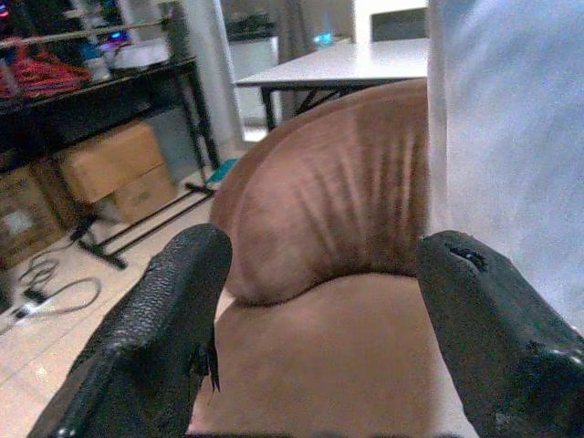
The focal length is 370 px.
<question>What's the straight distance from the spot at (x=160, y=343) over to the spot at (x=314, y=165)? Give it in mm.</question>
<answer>Around 685 mm.</answer>
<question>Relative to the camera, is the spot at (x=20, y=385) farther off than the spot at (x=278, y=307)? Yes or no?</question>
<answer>Yes.</answer>
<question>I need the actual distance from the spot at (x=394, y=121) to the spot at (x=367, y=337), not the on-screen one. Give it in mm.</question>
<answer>Around 406 mm.</answer>
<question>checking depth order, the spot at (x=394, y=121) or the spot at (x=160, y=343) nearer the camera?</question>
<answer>The spot at (x=160, y=343).</answer>
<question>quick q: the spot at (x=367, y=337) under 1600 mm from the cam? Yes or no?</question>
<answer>Yes.</answer>
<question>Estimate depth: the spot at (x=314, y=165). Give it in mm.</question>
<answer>Around 731 mm.</answer>
